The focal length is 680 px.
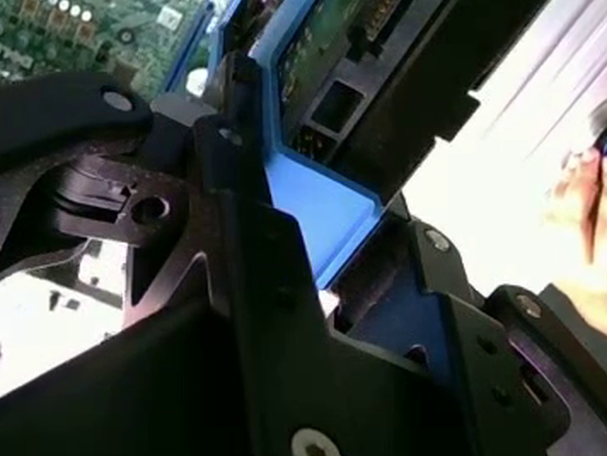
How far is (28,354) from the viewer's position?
23.36 inches

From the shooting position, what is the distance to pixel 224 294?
83 millimetres

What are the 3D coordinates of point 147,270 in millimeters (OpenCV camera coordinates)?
(-26, 7, 110)

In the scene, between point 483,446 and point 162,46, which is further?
point 162,46

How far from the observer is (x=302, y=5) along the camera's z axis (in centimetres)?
15.0

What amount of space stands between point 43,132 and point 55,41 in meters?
0.365

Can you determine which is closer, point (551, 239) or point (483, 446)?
point (483, 446)

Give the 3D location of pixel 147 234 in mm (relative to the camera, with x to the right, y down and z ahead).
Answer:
(-26, 1, 112)

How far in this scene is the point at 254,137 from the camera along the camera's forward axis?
12.4cm

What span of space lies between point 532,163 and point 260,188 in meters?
0.442

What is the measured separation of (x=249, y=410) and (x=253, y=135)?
0.066 meters

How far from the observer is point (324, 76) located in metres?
0.133

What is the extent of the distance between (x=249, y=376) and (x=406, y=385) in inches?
1.18

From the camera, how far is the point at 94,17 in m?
0.409

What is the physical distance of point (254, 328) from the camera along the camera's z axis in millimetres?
77

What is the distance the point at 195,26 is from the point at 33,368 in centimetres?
36.2

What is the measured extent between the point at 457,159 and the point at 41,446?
1.546 feet

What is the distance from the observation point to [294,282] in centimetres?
8.8

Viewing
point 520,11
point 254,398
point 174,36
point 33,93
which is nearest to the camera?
point 254,398

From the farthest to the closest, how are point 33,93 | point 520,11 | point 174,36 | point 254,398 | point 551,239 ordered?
point 551,239 → point 174,36 → point 520,11 → point 33,93 → point 254,398

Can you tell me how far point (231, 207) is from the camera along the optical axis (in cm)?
9.4

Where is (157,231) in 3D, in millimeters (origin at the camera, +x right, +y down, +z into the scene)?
(-24, 1, 111)
